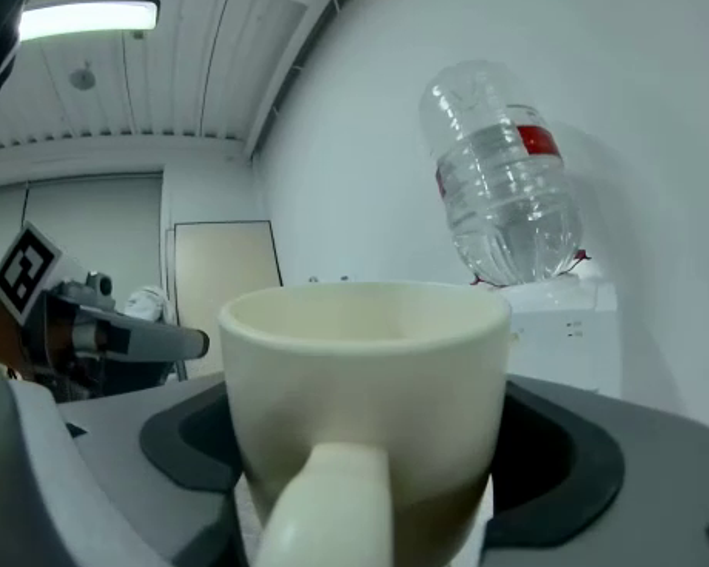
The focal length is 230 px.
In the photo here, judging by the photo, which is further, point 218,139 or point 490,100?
point 218,139

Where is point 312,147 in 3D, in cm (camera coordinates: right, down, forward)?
(-25.8, -79.9, 122.7)

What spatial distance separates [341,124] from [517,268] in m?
1.07

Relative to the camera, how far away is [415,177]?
28.54 inches

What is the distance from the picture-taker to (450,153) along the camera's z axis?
33.5 centimetres

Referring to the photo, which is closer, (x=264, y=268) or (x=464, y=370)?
(x=464, y=370)

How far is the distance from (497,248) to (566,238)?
0.11 m

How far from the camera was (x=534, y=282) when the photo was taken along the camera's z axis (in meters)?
0.30

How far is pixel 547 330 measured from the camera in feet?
0.73

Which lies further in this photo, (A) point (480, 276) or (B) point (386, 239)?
(B) point (386, 239)

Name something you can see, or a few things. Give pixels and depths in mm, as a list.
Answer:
- cup (367, 405): 60 mm

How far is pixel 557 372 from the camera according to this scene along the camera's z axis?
0.702ft

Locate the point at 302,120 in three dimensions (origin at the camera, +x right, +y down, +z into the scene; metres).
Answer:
(-0.349, -1.051, 1.292)

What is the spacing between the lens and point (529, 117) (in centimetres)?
25.0

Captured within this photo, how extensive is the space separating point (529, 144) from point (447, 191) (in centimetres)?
15.2

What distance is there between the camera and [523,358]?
0.25m

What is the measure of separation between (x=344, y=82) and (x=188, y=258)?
1.65 metres

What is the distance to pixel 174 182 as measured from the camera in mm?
1747
